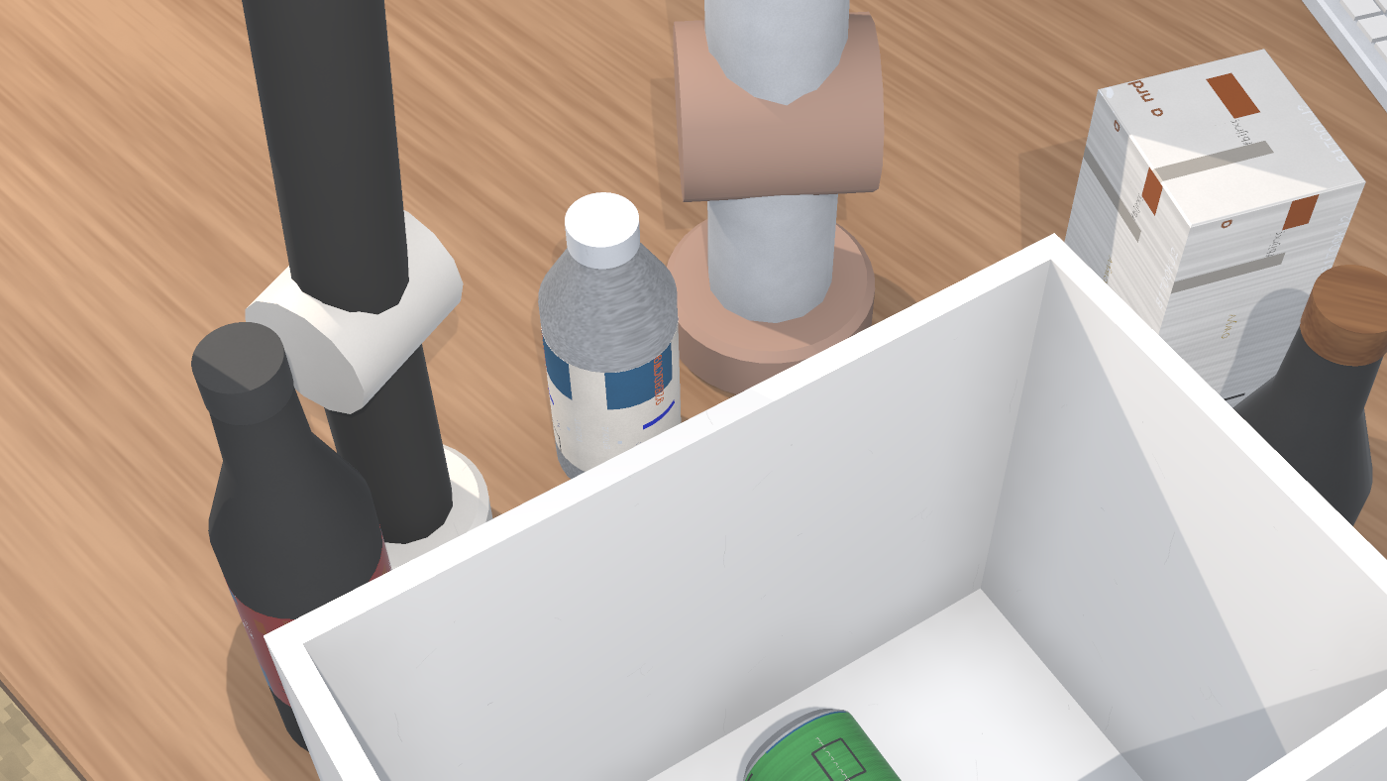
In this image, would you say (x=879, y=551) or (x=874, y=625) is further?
(x=874, y=625)

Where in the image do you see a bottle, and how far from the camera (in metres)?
(608,336), 0.753 metres

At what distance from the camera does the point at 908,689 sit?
775 mm

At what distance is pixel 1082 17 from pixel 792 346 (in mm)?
319

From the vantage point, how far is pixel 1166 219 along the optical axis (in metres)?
0.677

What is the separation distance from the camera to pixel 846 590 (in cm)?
72.9

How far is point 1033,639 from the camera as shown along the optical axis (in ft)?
2.559

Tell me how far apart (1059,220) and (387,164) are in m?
0.439

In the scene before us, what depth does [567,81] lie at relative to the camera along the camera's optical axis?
1.009 metres

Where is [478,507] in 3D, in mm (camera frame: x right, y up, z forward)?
(-94, -51, 795)

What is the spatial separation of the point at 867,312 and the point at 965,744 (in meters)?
0.214

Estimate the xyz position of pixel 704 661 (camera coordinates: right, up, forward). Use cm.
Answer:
(0.4, -10.4, 70.3)

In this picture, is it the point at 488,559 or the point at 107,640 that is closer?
the point at 488,559

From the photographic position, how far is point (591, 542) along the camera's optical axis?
23.42 inches

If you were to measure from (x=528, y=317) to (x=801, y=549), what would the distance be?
0.272 meters

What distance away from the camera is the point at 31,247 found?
0.939 m

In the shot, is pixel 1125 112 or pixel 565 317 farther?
pixel 565 317

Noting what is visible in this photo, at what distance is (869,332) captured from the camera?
0.614m
